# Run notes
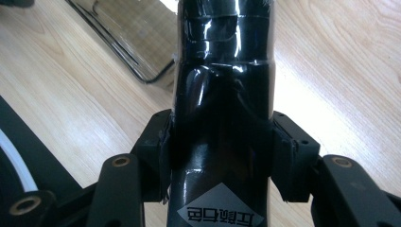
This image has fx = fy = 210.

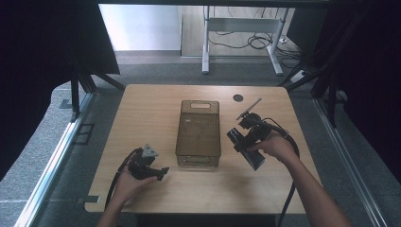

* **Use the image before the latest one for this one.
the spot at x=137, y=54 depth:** 24.1cm
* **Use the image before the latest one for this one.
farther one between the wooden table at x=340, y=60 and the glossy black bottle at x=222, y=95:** the wooden table
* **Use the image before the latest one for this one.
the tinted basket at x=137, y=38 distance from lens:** 24.1cm
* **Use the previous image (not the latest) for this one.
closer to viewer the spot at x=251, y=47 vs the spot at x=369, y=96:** the spot at x=251, y=47
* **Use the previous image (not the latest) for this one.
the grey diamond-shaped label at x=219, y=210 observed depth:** 7.8cm
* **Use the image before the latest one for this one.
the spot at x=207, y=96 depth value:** 7.4cm
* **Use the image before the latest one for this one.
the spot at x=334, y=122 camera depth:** 21.3cm
